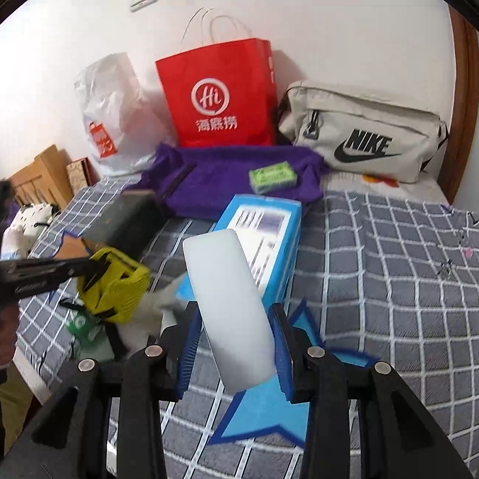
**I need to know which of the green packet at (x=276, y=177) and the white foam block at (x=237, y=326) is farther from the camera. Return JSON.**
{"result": "green packet"}

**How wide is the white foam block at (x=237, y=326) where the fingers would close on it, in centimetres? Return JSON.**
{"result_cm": 3}

